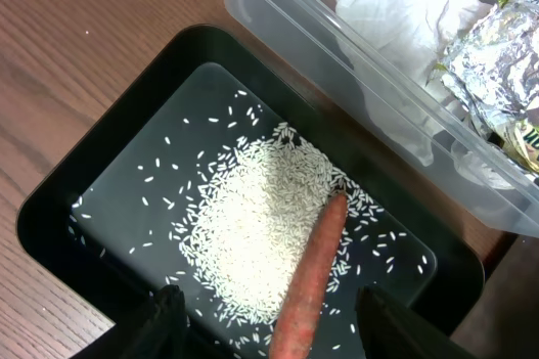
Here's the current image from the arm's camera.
The black tray near [203, 66], relative to the gripper: left side or right side?

left

left or right of the gripper, the carrot near [297, 325]?

right

How far is the black tray near [203, 66] in front of your fingers, counting only the direction they point (inches)?

8

how much further forward from the fingertips to the carrot near [297, 325]
(Unit: inches)

4

